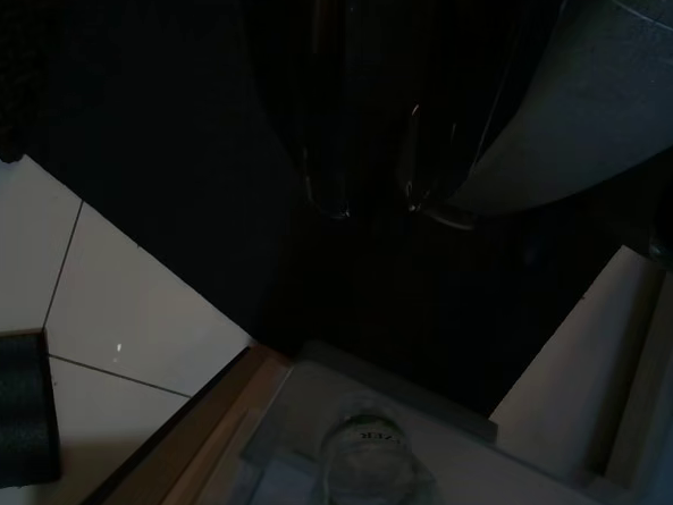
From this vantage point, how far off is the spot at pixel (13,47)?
~0.575 m
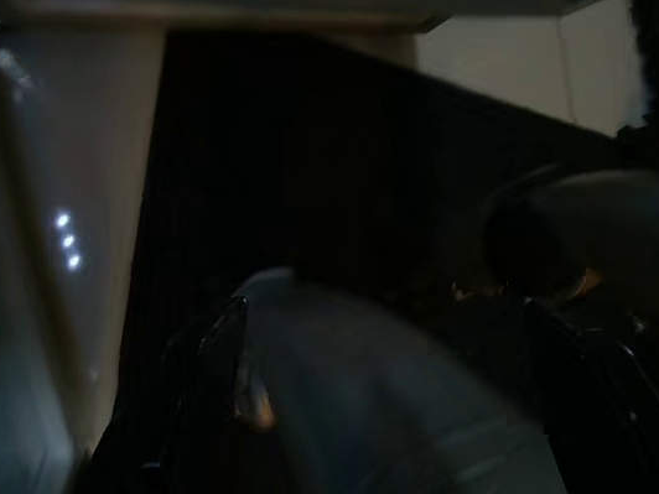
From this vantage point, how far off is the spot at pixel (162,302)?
~0.586 m
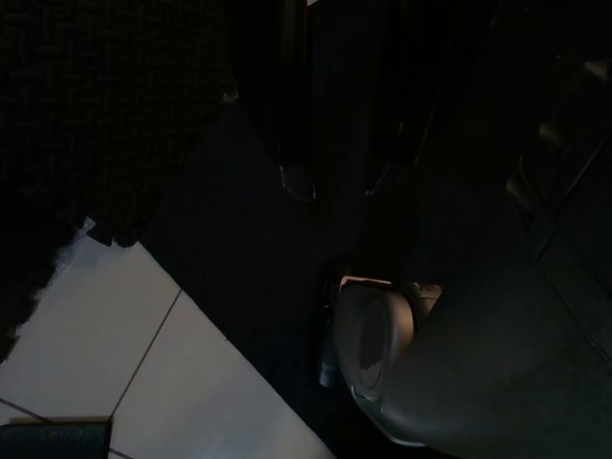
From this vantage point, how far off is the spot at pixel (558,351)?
~0.119 m
